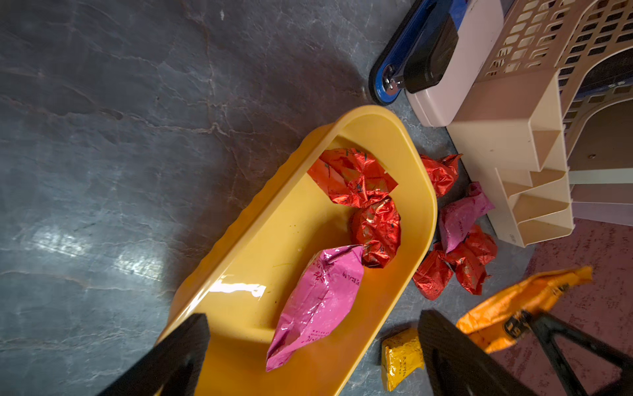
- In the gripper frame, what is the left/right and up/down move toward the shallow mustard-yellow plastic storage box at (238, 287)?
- It's 6.8 cm left and 7.0 cm down.
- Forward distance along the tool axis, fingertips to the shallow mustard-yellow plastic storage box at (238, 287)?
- Something like 8.1 cm.
